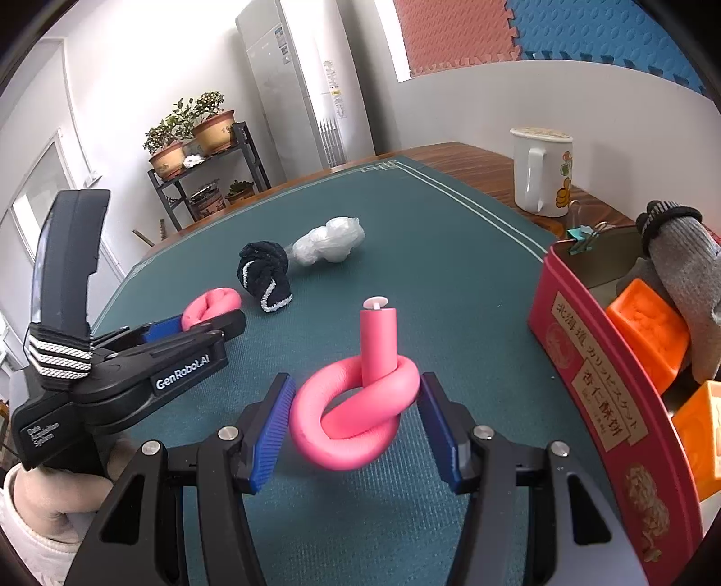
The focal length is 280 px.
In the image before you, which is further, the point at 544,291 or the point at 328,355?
the point at 328,355

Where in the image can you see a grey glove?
[685,266]

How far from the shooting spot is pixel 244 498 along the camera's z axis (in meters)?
0.127

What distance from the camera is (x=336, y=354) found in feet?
0.641

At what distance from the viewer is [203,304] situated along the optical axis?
196 millimetres

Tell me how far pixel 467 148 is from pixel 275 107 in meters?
1.073

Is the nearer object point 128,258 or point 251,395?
point 251,395

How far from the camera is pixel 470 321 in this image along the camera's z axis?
186 millimetres

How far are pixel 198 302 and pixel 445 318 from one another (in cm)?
19.1

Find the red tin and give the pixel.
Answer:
[600,388]

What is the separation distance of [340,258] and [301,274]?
0.047 meters

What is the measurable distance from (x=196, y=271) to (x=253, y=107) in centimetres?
149.2

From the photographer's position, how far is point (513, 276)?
0.676 ft

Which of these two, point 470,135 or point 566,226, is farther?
point 470,135

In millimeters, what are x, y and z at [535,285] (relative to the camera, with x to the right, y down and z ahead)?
(149, -18, 193)

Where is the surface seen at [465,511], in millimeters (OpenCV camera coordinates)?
(53, 98, 98)

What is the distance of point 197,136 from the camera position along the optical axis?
1091 mm

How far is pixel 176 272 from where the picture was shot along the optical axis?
16.53 inches

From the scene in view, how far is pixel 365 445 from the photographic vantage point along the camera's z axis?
0.099 meters
